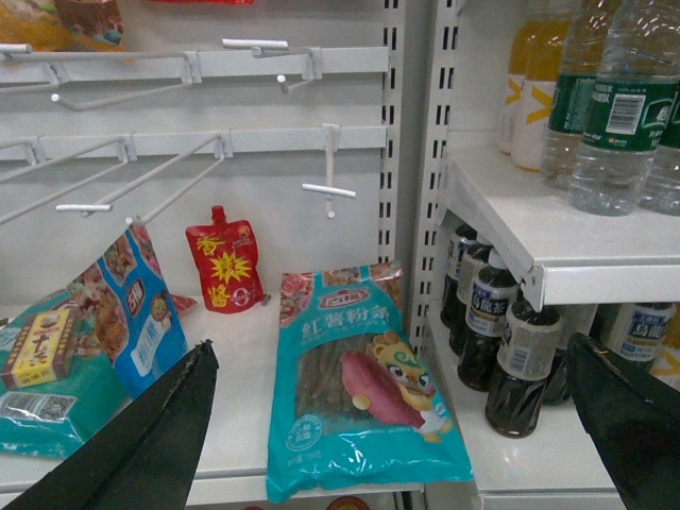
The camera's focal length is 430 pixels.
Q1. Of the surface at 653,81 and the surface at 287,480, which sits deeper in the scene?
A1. the surface at 287,480

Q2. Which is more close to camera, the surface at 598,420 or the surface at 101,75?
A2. the surface at 598,420

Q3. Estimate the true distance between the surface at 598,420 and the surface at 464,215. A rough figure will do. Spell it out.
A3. four hundred fifty-six millimetres

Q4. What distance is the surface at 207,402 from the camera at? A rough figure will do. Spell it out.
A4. ninety-five millimetres

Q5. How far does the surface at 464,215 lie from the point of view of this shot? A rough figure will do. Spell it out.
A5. five hundred twenty-seven millimetres

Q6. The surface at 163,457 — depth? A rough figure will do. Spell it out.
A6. seventy-five millimetres

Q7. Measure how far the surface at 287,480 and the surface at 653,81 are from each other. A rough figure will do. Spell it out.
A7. four hundred seventy-four millimetres

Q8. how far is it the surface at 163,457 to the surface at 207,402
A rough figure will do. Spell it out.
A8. twenty millimetres

